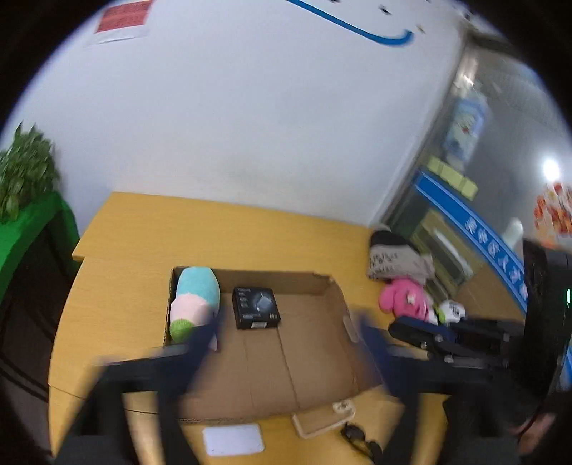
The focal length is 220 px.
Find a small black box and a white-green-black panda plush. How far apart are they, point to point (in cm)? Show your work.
Small black box: pixel (256, 308), depth ≈ 49.8 cm
White-green-black panda plush: pixel (451, 310), depth ≈ 65.5 cm
Difference across the image ≈ 72.4 cm
Depth difference = 65.5 - 49.8 = 15.7 cm
Total distance = √(difference across the image² + depth difference²) = √(72.4² + 15.7²) = 74.1 cm
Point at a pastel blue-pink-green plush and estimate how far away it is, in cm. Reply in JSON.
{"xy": [193, 302], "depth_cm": 39.1}
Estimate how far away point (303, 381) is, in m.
0.427
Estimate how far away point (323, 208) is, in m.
1.039
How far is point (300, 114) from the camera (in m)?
0.712
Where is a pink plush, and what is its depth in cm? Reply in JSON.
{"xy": [402, 299], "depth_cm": 65.4}
